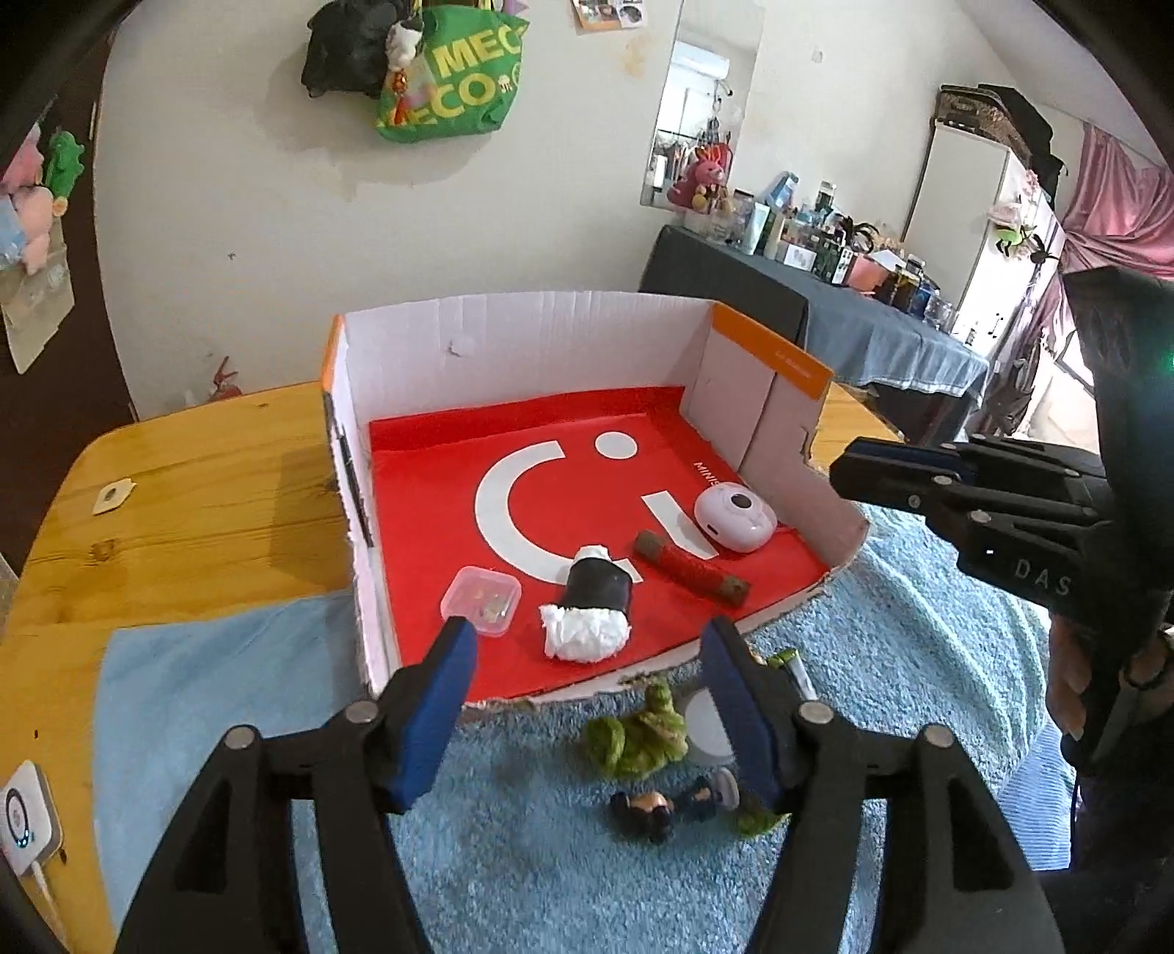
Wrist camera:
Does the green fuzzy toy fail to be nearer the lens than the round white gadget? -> No.
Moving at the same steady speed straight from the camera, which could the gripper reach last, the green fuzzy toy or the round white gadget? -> The round white gadget.
